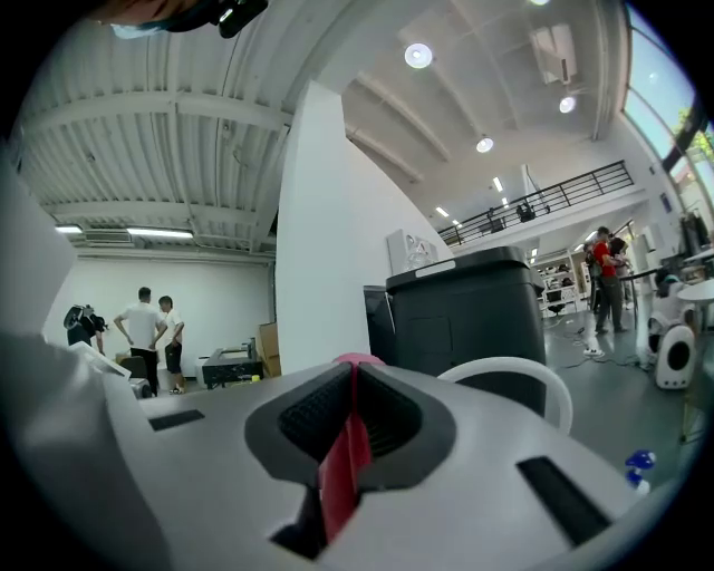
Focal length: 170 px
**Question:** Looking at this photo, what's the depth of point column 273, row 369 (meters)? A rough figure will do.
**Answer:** about 1.2 meters

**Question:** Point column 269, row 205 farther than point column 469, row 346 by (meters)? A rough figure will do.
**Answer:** about 1.6 meters

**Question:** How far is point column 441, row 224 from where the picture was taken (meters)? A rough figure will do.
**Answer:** about 5.6 meters

